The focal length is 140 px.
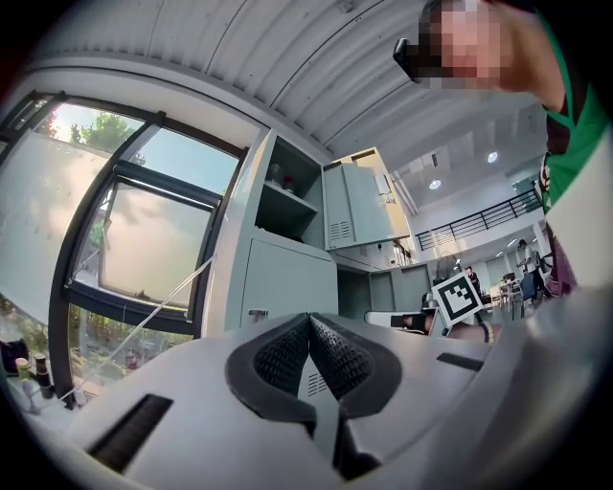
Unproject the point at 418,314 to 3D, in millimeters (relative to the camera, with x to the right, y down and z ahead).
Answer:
(176, 112, 181)

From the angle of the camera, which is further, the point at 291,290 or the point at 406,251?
the point at 406,251

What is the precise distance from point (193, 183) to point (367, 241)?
127.3 cm

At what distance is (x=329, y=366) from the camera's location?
0.253 ft

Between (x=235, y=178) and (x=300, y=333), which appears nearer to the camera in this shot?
(x=300, y=333)

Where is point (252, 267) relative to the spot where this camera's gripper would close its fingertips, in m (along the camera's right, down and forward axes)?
(-0.122, -0.003, 0.183)

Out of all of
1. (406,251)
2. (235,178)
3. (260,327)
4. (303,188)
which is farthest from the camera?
(406,251)

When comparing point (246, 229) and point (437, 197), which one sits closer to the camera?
point (246, 229)

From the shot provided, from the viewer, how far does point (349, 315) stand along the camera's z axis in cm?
64.3

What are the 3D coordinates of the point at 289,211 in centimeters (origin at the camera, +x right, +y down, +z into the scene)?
(-6.8, -13.5, 58.5)

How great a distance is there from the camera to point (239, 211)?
0.368m

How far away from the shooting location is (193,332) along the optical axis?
60.5 cm

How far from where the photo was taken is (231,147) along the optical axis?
1186mm

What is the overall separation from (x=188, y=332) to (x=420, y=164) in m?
6.353

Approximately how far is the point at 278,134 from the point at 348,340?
66.2 centimetres

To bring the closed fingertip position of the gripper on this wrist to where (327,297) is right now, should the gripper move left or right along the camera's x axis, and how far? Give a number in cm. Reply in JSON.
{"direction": "right", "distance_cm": 5.3}

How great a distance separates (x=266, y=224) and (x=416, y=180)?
6.160 m

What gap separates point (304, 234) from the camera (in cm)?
61.9

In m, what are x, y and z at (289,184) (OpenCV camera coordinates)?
(-0.084, -0.303, 0.701)

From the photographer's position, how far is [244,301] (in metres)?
0.260

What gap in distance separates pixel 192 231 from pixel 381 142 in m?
2.142

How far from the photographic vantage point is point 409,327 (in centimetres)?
18.0

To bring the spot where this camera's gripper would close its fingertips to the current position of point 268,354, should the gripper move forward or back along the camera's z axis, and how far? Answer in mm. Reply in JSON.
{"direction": "back", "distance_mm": 46}

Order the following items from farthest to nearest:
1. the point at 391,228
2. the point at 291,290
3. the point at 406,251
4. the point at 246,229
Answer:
the point at 406,251 > the point at 391,228 > the point at 291,290 > the point at 246,229

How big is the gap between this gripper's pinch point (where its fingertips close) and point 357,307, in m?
0.613

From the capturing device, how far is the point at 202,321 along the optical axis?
2.130ft

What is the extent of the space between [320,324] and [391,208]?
1.477 feet
